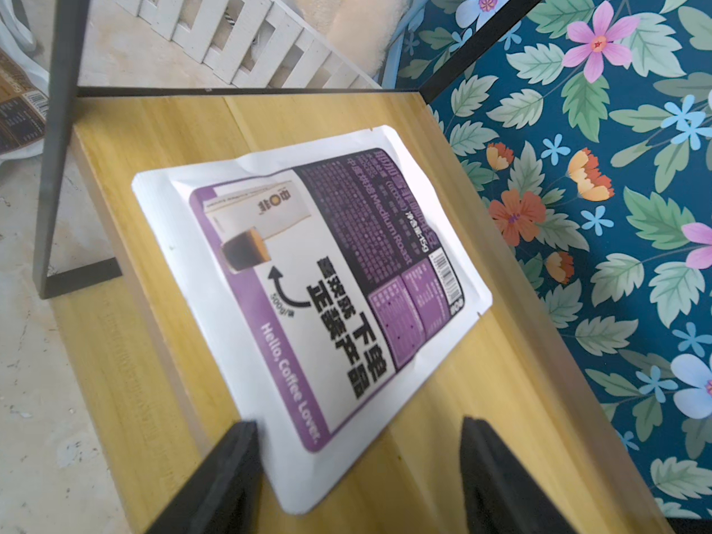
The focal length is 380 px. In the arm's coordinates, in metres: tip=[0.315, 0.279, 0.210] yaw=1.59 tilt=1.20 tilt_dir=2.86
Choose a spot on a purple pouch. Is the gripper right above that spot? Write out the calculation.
Purple pouch: pixel (317, 294)
Going straight down, the gripper lands at: (336, 445)
Error right in the image ≈ -0.011 m
Error up in the image ≈ 0.035 m
Image right, in the arm's axes = (cos(yaw), sin(yaw)) = (cos(1.59), sin(1.59)) = (-0.019, 1.000)
Image up, in the arm's axes = (-sin(yaw), cos(yaw)) = (-1.000, -0.019)
Move = error right × image right + error up × image up = -0.011 × (-0.019, 1.000) + 0.035 × (-1.000, -0.019) = (-0.035, -0.012) m
Goal = tip + move = (0.315, 0.279) + (-0.035, -0.012) = (0.280, 0.267) m
Length of the move = √((-0.035)² + (-0.012)²) = 0.037 m
Lined up (within 0.02 m)? 0.037 ≥ 0.02, so no
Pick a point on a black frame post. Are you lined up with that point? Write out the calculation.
Black frame post: pixel (67, 73)
Going straight down, the gripper lands at: (336, 445)
Error right in the image ≈ -0.089 m
Error up in the image ≈ 0.067 m
Image right, in the arm's axes = (cos(yaw), sin(yaw)) = (cos(1.59), sin(1.59)) = (-0.019, 1.000)
Image up, in the arm's axes = (-sin(yaw), cos(yaw)) = (-1.000, -0.019)
Move = error right × image right + error up × image up = -0.089 × (-0.019, 1.000) + 0.067 × (-1.000, -0.019) = (-0.065, -0.090) m
Goal = tip + move = (0.315, 0.279) + (-0.065, -0.090) = (0.250, 0.189) m
Length of the move = √((-0.065)² + (-0.090)²) = 0.111 m
Lined up (within 0.02 m)? 0.111 ≥ 0.02, so no
